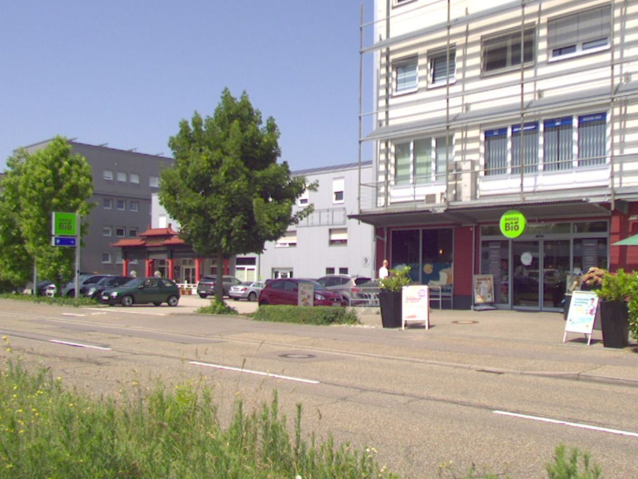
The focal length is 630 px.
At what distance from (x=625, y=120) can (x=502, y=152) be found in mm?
4219

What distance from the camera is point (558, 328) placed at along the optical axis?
16124mm

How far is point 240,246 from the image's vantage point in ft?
67.9

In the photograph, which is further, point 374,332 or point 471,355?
point 374,332

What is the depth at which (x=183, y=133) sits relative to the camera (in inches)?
888

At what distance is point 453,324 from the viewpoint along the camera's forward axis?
1802 centimetres

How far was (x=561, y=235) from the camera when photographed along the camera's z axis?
770 inches

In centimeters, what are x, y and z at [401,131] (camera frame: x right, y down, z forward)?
(301, -377, 2282)

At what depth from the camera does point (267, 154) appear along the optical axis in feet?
70.8

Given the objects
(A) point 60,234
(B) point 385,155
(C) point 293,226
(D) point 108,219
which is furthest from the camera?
(D) point 108,219

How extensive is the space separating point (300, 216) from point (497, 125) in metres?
7.53

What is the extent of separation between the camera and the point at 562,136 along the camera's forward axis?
20.0 meters

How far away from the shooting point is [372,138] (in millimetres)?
23647

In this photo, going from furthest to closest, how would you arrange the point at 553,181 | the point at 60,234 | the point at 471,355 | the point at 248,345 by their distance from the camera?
the point at 60,234
the point at 553,181
the point at 248,345
the point at 471,355

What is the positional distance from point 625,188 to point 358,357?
10.4 metres

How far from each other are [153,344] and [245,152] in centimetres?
847

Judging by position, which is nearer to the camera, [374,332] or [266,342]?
[266,342]

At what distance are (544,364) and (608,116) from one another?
10.6 m

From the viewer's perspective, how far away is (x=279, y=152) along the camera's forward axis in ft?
71.6

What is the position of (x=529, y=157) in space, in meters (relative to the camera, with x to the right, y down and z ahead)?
(6.99, -2.65, 20.67)

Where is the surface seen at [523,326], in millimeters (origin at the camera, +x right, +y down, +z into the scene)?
(5566, 2286, 16896)

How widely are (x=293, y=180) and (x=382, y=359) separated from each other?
460 inches

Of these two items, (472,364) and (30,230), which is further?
(30,230)
